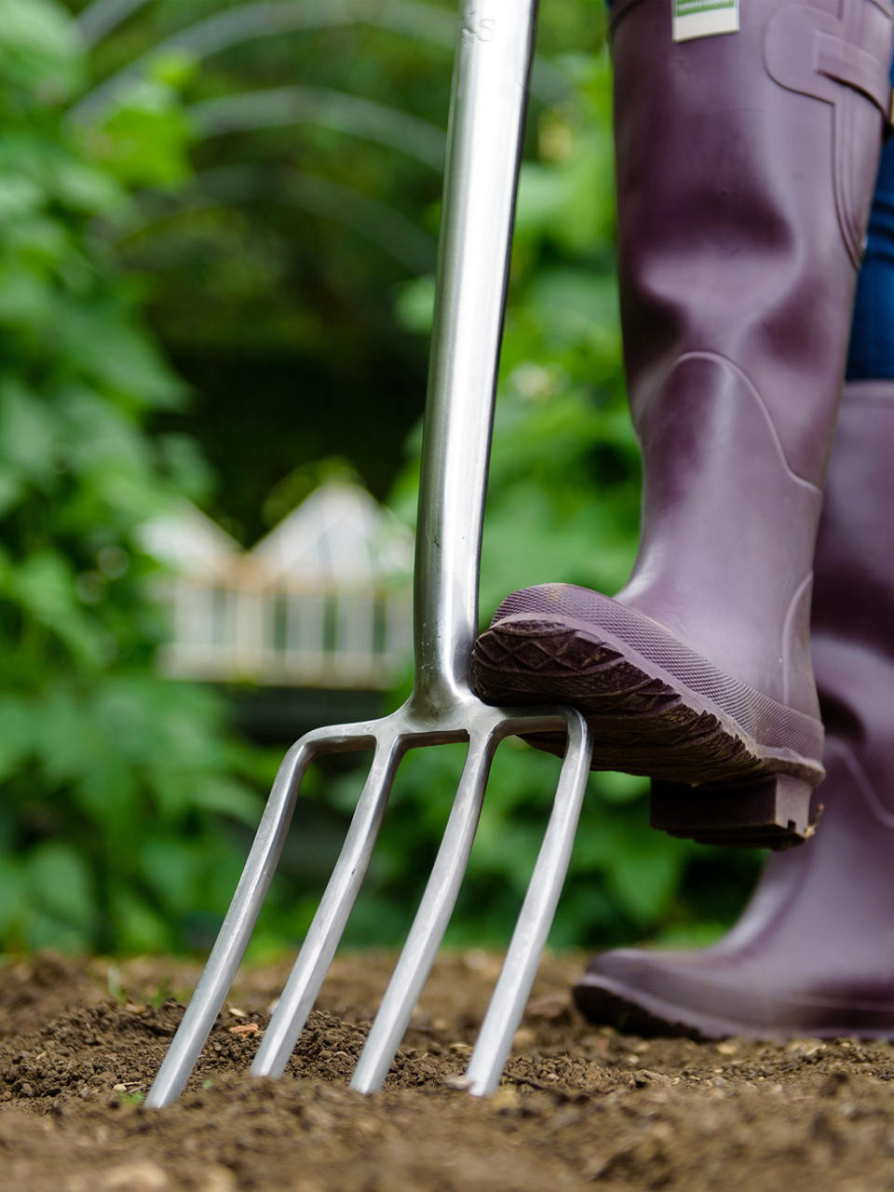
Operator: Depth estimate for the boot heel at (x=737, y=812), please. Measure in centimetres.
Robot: Looks like 133.7 cm.
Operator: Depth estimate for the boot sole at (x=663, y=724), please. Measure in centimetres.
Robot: Looks like 119.9 cm.
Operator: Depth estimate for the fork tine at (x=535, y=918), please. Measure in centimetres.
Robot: Looks like 113.7 cm.
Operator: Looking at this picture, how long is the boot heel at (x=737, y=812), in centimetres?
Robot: Best guess, 10.3 cm.
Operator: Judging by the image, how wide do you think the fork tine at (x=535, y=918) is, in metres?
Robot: Around 0.016 m, I'd say.
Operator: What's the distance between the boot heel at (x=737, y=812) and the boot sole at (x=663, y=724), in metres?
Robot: Around 0.165 m, point to point.
